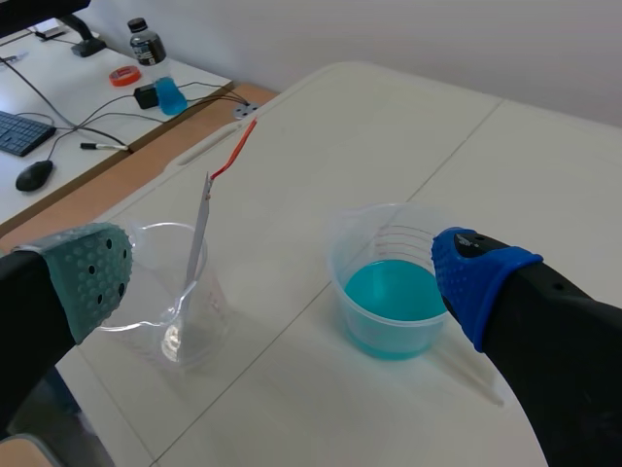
> Check if the keyboard at (19, 131) is closer to camera than the mouse at (36, 175). Write 1 for yes and 0 for no.
0
> Tell me the distance from the viewpoint to pixel (575, 424).
Pixel (575, 424) sits about 2.7 inches away.
> depth check: the small bottle at (144, 41) beyond pixel (65, 94)? Write 1 for yes and 0 for no.
0
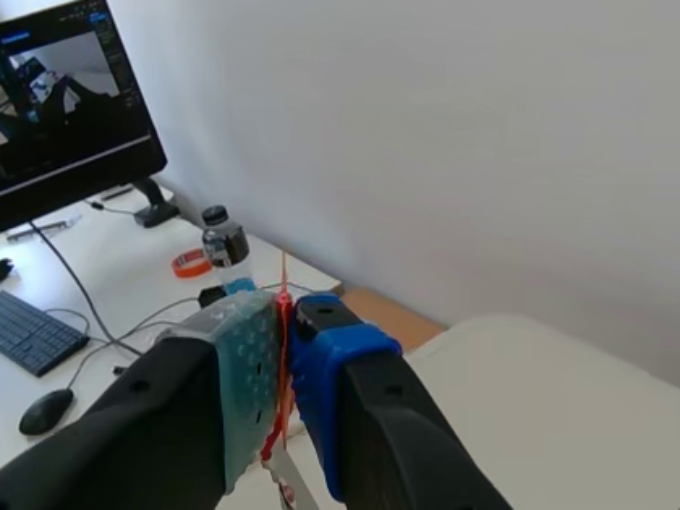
> Check if the handle at (284, 340) is closer to camera than pixel (421, 446). Write 1 for yes and 0 for no.
0
> Tell me the distance from the viewpoint to pixel (4, 18).
Pixel (4, 18) sits about 100.7 inches away.
> depth check: pixel (266, 20) beyond pixel (75, 149)? Write 1 for yes and 0 for no.
0
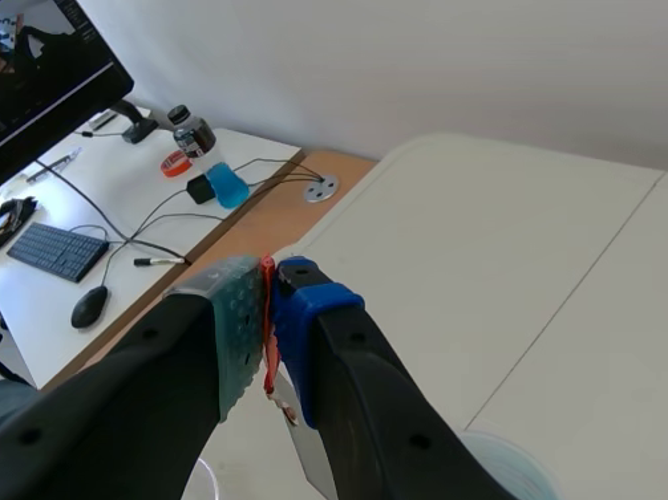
> Check if pixel (29, 333) is closer to camera than pixel (416, 195). Write 1 for yes and 0 for no.
0
> Tell me the distance from the viewpoint to pixel (141, 151).
Pixel (141, 151) sits about 57.7 inches away.
> depth check: pixel (586, 242) beyond pixel (284, 97)? Write 1 for yes and 0 for no.
0
